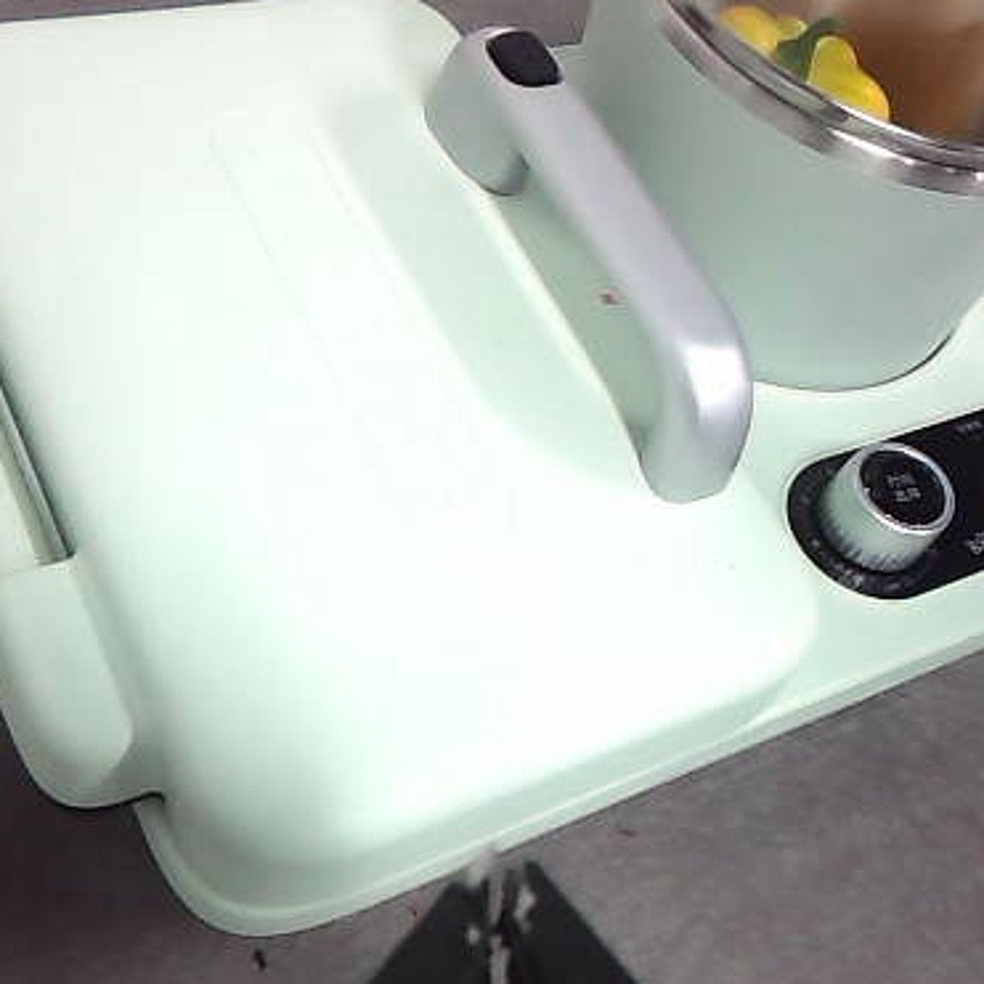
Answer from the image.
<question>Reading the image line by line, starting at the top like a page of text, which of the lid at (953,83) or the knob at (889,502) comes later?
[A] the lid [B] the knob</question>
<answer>B</answer>
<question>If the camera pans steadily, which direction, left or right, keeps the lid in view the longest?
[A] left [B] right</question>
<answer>B</answer>
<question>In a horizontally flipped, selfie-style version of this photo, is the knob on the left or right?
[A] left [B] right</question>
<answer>A</answer>
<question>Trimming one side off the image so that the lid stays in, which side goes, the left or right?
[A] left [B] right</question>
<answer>A</answer>
